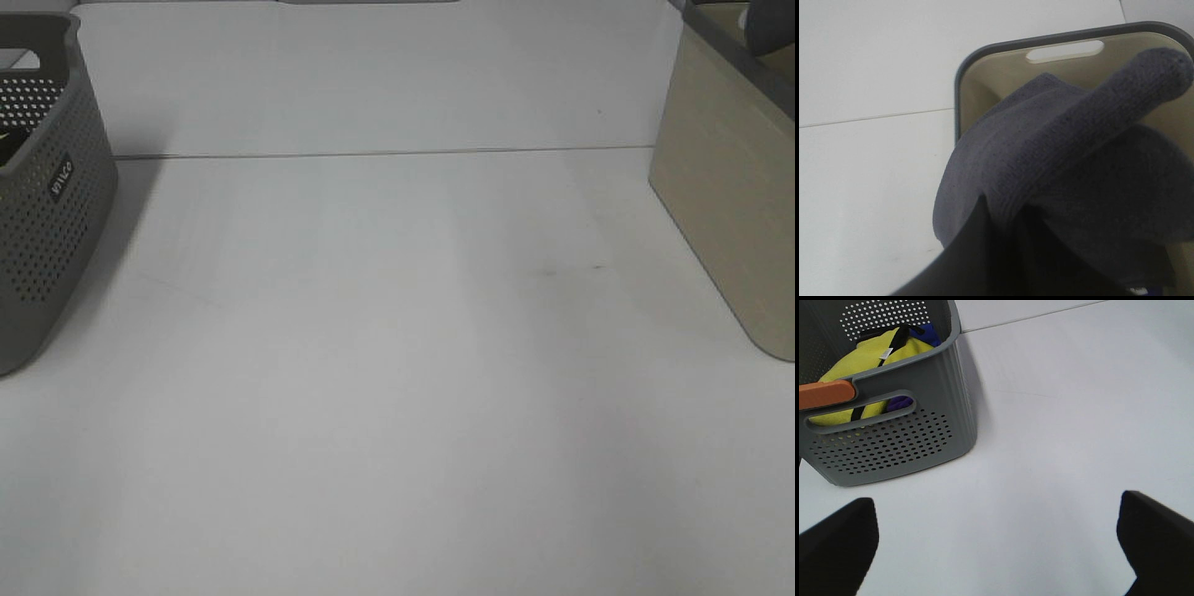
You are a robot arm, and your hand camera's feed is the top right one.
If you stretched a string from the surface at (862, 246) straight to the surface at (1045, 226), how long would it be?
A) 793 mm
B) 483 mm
B

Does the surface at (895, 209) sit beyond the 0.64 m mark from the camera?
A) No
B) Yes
A

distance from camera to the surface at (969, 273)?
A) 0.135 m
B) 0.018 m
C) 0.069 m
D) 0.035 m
C

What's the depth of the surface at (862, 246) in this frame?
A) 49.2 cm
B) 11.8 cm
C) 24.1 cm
A

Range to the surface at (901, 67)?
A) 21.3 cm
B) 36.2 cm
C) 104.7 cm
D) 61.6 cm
D

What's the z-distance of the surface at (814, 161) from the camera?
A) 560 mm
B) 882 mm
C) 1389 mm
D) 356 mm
A

